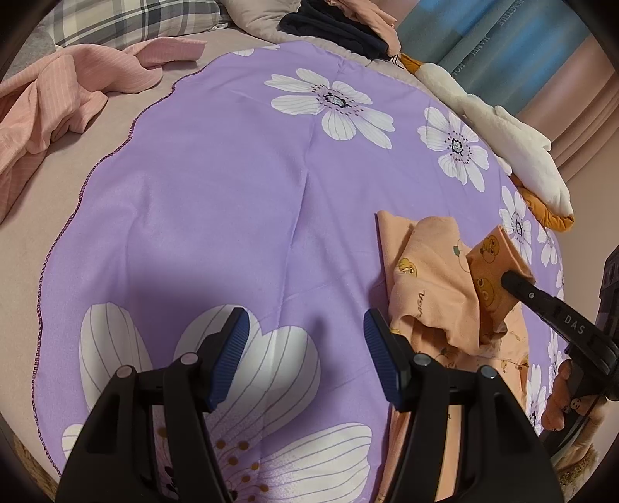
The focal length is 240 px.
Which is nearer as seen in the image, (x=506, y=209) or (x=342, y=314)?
(x=342, y=314)

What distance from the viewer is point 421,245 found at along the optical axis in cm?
18.7

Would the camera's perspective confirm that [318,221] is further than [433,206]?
No

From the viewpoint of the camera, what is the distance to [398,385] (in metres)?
0.068

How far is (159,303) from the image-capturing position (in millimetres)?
118

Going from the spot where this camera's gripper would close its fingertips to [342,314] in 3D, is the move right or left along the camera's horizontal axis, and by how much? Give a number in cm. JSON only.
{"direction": "right", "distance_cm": 2.3}

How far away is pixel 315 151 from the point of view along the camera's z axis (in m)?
0.243

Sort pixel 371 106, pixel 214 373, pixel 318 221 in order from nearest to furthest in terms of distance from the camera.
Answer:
pixel 214 373 → pixel 318 221 → pixel 371 106

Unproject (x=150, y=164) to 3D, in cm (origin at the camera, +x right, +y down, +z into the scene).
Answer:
(-13.3, -7.3, 15.5)

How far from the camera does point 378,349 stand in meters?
0.094

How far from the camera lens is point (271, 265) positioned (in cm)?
16.3

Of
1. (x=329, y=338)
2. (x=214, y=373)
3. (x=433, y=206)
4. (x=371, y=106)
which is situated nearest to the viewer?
(x=214, y=373)

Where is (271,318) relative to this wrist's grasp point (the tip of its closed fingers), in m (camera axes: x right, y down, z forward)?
(-0.024, 0.007, 0.015)

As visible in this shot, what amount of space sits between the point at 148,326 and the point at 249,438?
0.088 meters

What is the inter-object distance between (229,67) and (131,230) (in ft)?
1.011

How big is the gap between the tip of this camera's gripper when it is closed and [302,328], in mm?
25

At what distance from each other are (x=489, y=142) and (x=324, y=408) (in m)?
0.863

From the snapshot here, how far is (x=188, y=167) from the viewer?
0.556 feet

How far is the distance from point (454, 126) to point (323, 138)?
1.412 feet

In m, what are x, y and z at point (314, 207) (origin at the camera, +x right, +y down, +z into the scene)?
(0.004, -0.039, 0.203)

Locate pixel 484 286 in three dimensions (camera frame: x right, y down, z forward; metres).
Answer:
(0.163, 0.031, 0.178)

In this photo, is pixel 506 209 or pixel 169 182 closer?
pixel 169 182

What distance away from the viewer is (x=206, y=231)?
0.153 metres

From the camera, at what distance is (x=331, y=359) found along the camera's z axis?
147 mm

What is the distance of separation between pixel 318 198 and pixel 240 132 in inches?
4.19

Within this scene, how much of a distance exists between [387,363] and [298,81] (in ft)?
1.362

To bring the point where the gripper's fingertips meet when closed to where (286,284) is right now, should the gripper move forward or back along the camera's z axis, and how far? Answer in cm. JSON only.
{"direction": "forward", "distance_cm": 3.0}
